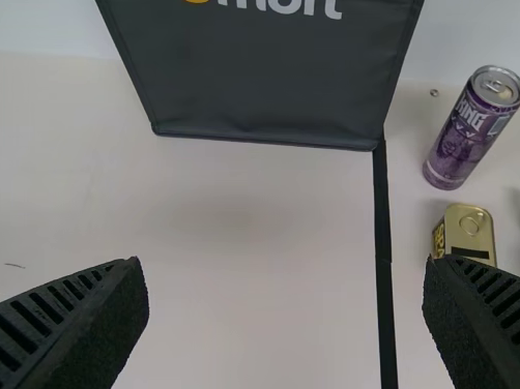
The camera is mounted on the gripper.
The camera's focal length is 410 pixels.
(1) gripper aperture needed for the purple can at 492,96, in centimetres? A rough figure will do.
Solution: About 5 centimetres, judging by the image.
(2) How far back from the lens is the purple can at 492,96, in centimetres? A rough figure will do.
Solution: It's 39 centimetres away.
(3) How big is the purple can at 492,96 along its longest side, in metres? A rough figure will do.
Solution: I'd put the purple can at 492,96 at 0.15 metres.
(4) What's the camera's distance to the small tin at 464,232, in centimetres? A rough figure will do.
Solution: It's 45 centimetres away.
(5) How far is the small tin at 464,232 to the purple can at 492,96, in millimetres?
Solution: It's about 142 millimetres.
